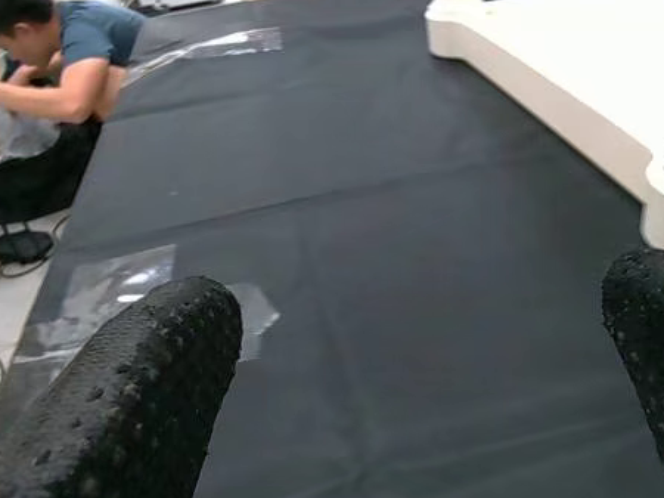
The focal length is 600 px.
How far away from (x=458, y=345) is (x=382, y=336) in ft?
0.104

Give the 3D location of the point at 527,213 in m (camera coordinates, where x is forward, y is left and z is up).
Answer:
(0.305, -0.102, 0.019)

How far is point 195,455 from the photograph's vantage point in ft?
0.275

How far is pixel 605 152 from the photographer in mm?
318

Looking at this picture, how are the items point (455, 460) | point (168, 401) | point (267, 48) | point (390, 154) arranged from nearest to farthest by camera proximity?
point (168, 401)
point (455, 460)
point (390, 154)
point (267, 48)

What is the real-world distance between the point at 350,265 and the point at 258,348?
6.4 cm

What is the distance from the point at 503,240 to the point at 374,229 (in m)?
0.068

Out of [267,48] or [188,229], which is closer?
[188,229]

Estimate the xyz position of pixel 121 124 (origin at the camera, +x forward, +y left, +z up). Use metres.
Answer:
(0.496, 0.167, 0.100)

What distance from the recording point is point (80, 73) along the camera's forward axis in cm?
148.0

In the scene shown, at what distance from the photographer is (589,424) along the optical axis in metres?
0.198

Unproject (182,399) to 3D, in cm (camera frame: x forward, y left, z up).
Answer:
(7.9, 1.9, -1.9)

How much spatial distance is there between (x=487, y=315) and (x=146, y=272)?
0.580 feet

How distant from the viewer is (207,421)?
89 millimetres

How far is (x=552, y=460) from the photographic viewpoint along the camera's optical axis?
19.1cm

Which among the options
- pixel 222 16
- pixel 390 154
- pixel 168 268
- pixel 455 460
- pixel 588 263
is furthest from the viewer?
pixel 222 16

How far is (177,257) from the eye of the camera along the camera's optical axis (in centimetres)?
32.5

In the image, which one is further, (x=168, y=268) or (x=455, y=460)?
(x=168, y=268)

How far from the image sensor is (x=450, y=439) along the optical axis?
0.671 ft

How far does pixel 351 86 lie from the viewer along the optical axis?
0.490m

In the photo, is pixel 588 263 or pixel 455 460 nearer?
pixel 455 460

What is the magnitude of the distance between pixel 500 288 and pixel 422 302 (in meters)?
0.035

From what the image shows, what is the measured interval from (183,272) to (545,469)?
0.199m
